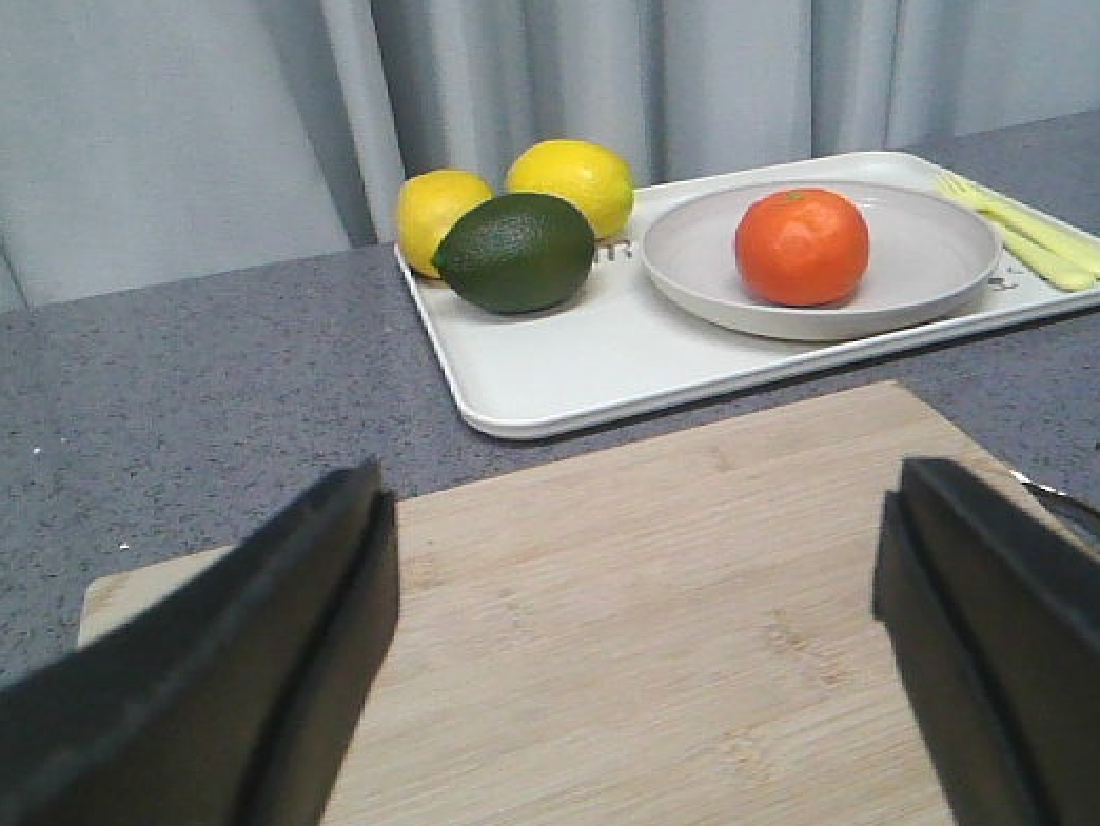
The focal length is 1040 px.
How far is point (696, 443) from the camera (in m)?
0.421
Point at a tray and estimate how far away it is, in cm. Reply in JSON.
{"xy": [614, 355], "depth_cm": 51.8}
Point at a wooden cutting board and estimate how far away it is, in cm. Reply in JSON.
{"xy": [641, 647], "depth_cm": 32.0}
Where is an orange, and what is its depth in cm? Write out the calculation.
Pixel: (799, 243)
Opposite edges: (734, 246), (869, 246)
Apparent size = 869 - 734 = 135 px
True size ≈ 6.9 cm
Distance = focal length × true size / apparent size = 1040 × 6.9 / 135 = 53.2 cm
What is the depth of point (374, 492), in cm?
10.8
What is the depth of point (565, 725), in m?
0.295
